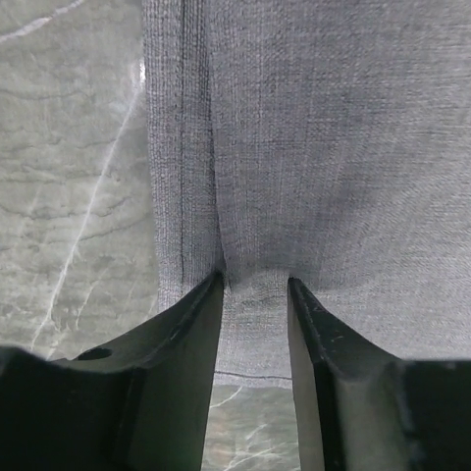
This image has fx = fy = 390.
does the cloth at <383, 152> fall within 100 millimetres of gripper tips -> yes
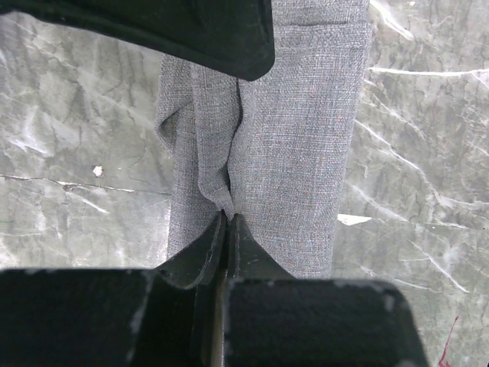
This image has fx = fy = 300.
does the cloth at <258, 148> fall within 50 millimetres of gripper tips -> yes
